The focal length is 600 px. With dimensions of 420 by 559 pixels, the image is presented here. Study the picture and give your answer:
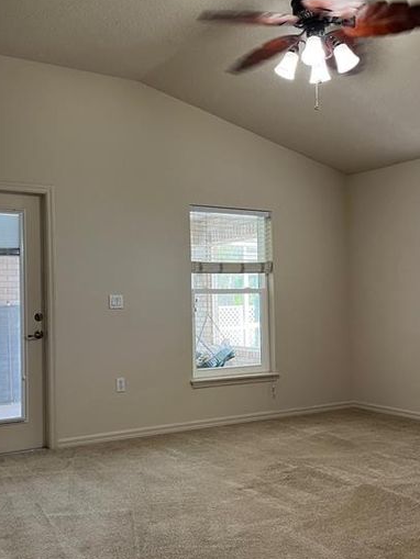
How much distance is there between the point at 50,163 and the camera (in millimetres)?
4611

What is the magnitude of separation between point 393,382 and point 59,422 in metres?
3.16

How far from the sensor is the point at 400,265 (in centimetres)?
567

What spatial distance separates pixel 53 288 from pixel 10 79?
160 centimetres

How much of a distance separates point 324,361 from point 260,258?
1.26 m

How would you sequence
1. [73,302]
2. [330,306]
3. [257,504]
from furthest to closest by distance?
[330,306] → [73,302] → [257,504]

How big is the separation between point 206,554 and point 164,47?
11.0 feet

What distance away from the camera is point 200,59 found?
14.6 feet

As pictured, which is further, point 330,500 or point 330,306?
point 330,306

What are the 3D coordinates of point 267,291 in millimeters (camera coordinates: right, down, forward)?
(553, 118, 5742)

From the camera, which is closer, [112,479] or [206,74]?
[112,479]

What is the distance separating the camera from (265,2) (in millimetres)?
3536

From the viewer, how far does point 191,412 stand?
16.9 ft

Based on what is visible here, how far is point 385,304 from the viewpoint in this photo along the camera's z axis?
229 inches

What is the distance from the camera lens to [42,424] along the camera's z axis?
4551 mm

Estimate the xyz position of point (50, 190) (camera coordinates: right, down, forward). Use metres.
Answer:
(-1.23, -0.69, 4.59)

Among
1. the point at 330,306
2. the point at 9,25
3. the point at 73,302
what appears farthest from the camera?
the point at 330,306

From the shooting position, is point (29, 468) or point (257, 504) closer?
point (257, 504)

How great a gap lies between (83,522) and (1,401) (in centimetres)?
169

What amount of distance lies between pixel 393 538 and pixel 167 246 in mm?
3052

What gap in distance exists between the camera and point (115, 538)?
278 cm

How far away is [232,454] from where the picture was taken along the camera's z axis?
430 centimetres

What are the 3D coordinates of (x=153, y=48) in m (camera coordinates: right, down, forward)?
(-0.41, -1.67, 4.33)
